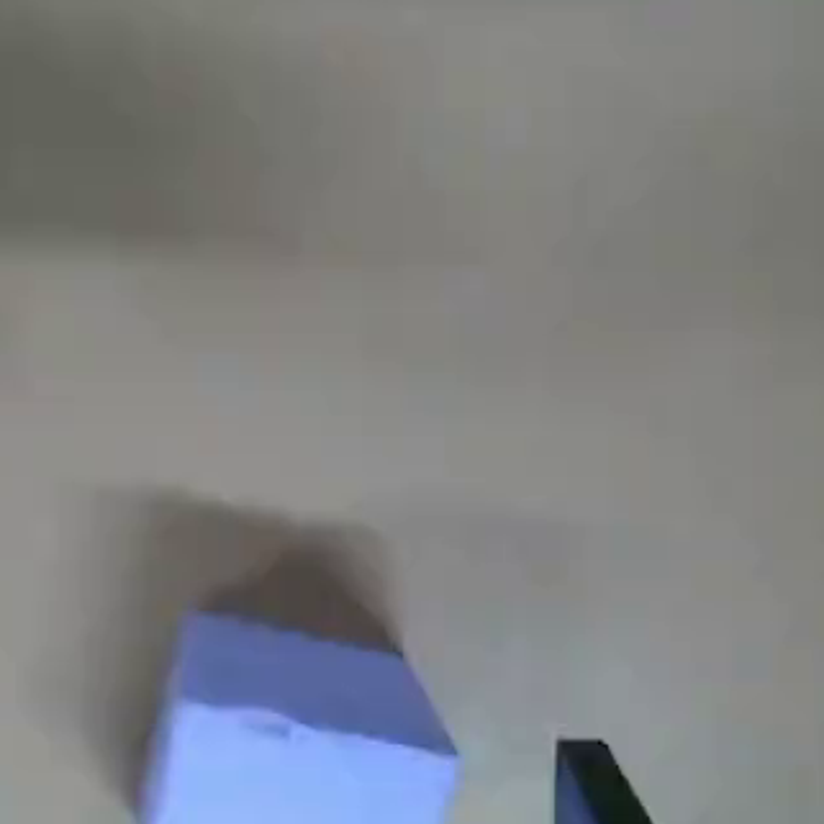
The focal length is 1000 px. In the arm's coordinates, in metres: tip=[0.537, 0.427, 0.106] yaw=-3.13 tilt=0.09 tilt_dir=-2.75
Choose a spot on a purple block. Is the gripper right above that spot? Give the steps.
Purple block: pixel (301, 779)
Where the gripper would land: (258, 583)
Error right in the picture ≈ 0.008 m
Error up in the picture ≈ -0.023 m
Picture right, in the arm's axes = (cos(yaw), sin(yaw)) = (cos(-3.13), sin(-3.13)) = (-1.000, -0.012)
Picture up, in the arm's axes = (-sin(yaw), cos(yaw)) = (0.012, -1.000)
Move = error right × picture right + error up × picture up = 0.008 × (-1.000, -0.012) + (-0.023) × (0.012, -1.000) = (-0.008, 0.023) m
Goal = tip + move = (0.537, 0.427) + (-0.008, 0.023) = (0.529, 0.450) m
Length of the move = √((-0.008)² + 0.023²) = 0.024 m
Lined up (within 0.02 m)? 0.024 ≥ 0.02, so no
